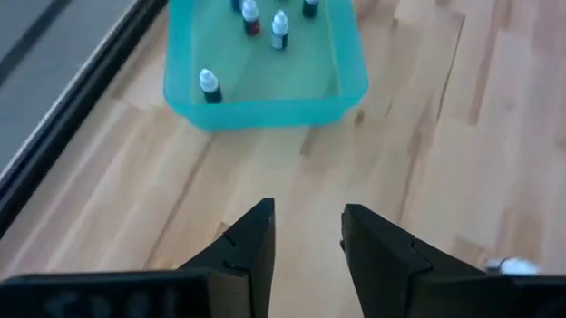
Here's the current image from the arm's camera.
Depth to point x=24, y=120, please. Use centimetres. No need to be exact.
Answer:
Around 36 centimetres.
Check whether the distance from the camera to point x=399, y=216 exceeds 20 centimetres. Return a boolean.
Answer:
True
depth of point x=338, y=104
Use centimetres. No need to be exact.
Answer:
Around 27 centimetres.
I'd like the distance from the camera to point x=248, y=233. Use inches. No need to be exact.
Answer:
Around 3 inches.
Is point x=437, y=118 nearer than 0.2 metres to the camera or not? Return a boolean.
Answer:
False
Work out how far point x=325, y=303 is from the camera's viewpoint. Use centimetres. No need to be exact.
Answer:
Around 27 centimetres.
